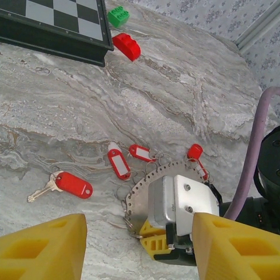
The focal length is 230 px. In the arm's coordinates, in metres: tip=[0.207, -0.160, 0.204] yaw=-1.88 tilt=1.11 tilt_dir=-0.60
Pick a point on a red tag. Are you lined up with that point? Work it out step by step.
Red tag: pixel (72, 184)
Spot straight below the gripper: (47, 264)
Gap right in the picture ≈ 0.011 m
Gap up in the picture ≈ 0.088 m
Picture right, in the arm's axes = (cos(yaw), sin(yaw)) = (cos(-1.88), sin(-1.88)) = (-0.304, -0.953)
Picture up, in the arm's axes = (-sin(yaw), cos(yaw)) = (0.953, -0.304)
Move = gap right × picture right + gap up × picture up = 0.011 × (-0.304, -0.953) + 0.088 × (0.953, -0.304) = (0.081, -0.037) m
New position = tip + move = (0.207, -0.160) + (0.081, -0.037) = (0.288, -0.197) m
Distance to move = √(0.081² + (-0.037)²) = 0.089 m
Lined up (within 0.02 m)? 0.089 ≥ 0.02, so no
